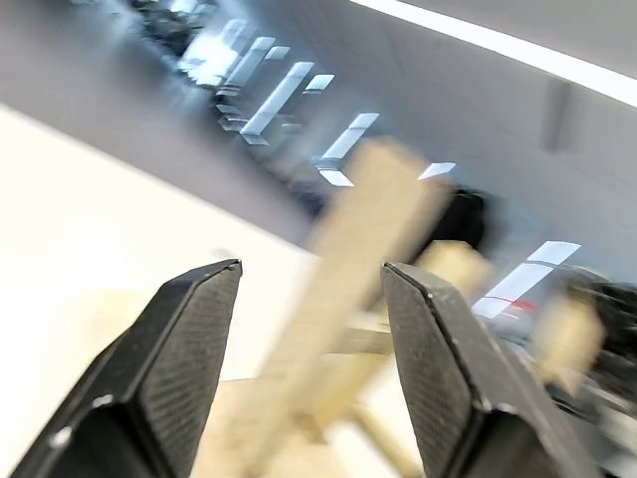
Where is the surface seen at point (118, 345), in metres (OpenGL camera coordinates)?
(-0.038, -0.017, -0.057)

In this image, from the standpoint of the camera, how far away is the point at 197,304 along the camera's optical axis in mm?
70

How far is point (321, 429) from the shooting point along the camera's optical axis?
0.284m

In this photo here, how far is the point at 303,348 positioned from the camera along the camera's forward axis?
177mm

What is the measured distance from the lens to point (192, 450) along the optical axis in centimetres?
6.8

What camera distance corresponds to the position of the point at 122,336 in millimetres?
60

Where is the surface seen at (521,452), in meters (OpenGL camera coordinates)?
(0.035, -0.034, -0.052)

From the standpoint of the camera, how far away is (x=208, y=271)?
3.32 inches

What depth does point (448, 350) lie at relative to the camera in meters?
0.059

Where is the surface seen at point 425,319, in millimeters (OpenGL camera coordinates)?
(24, -14, -67)

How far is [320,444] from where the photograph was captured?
0.275m

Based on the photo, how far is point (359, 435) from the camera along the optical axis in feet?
1.205
